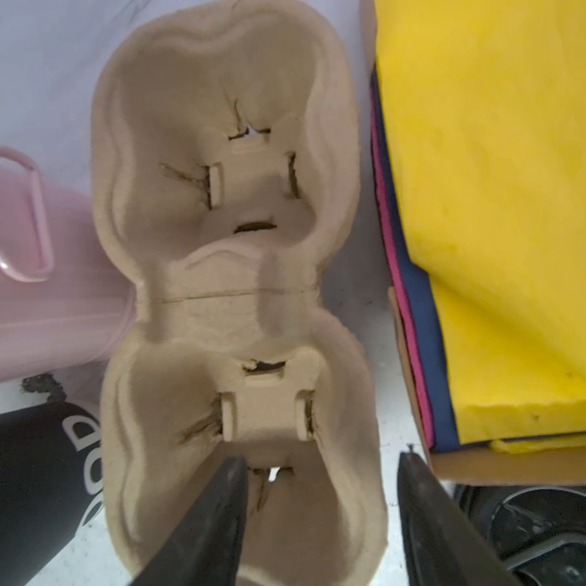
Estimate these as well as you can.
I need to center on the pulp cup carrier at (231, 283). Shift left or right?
To center on the pulp cup carrier at (231, 283), the arm must translate left.
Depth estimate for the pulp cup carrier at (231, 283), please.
From the lens, the pulp cup carrier at (231, 283) is about 0.118 m away.
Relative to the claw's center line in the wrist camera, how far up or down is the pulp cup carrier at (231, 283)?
In the gripper's frame, the pulp cup carrier at (231, 283) sits relative to its pointing line, up or down, at 0.034 m up.
